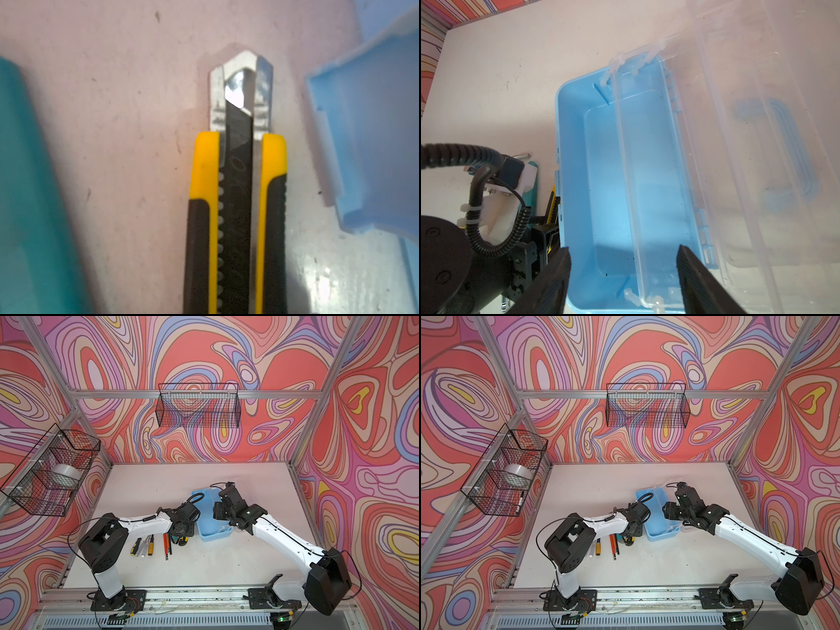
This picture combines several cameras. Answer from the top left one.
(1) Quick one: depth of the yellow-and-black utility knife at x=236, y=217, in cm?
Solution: 8.1 centimeters
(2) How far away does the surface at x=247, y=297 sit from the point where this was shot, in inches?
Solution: 3.1 inches
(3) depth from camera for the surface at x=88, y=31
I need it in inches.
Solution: 3.6 inches
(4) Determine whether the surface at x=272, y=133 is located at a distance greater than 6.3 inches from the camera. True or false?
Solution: False
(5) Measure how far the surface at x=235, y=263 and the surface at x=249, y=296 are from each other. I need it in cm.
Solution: 1.1 centimeters
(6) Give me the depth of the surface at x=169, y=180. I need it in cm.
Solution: 9.2 centimeters
